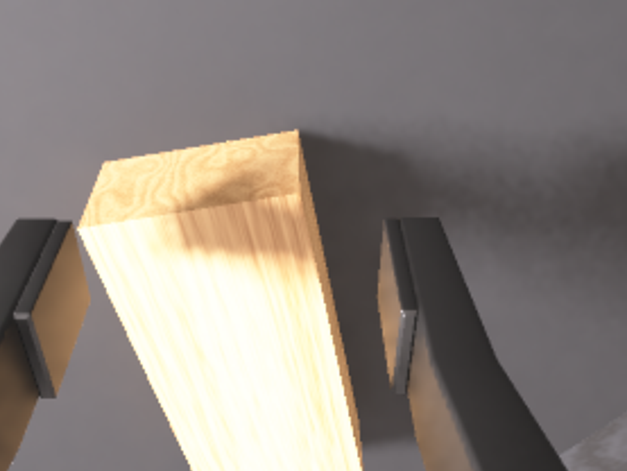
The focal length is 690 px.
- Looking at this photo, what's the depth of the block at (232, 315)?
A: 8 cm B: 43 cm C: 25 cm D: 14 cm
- D
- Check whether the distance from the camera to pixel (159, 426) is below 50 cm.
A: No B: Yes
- B
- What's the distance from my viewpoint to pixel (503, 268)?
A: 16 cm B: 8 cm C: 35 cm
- A
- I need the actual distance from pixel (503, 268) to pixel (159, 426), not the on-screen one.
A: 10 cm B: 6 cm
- A
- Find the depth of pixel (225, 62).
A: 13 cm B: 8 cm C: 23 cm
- A
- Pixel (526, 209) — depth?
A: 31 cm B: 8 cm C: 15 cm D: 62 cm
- C
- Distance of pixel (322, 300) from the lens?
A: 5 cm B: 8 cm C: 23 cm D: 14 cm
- D
